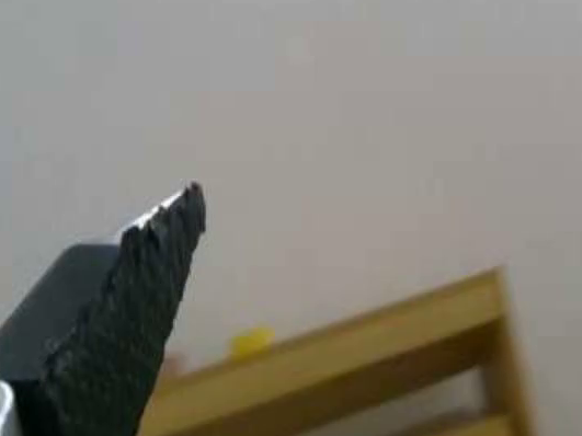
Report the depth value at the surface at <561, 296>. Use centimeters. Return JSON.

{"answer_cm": 194.4}

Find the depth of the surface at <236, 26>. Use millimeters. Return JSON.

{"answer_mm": 2110}

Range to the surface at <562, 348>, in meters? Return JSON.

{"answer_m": 1.916}

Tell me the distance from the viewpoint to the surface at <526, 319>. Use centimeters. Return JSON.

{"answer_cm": 192.7}

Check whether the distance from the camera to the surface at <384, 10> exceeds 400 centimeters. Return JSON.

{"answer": false}

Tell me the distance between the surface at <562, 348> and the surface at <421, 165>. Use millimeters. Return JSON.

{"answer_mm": 757}

